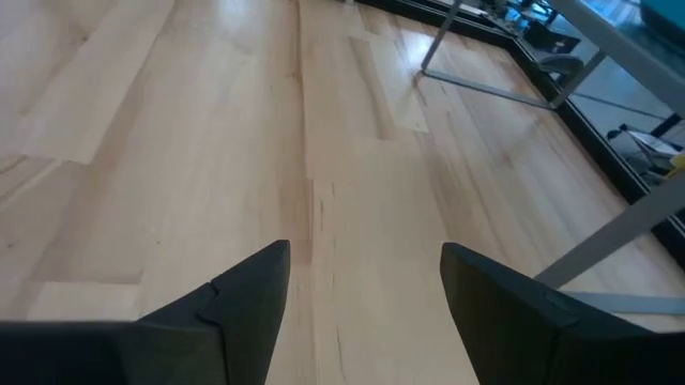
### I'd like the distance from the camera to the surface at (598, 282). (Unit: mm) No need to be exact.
295 mm

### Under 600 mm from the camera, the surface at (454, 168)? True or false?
True

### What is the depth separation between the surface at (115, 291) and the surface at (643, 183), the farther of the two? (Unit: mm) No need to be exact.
228 mm

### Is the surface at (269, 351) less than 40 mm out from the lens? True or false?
False

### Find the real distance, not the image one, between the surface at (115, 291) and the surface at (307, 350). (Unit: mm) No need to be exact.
103 mm

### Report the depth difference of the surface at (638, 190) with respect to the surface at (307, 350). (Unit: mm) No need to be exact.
212 mm

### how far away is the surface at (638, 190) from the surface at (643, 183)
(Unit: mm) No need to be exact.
14 mm

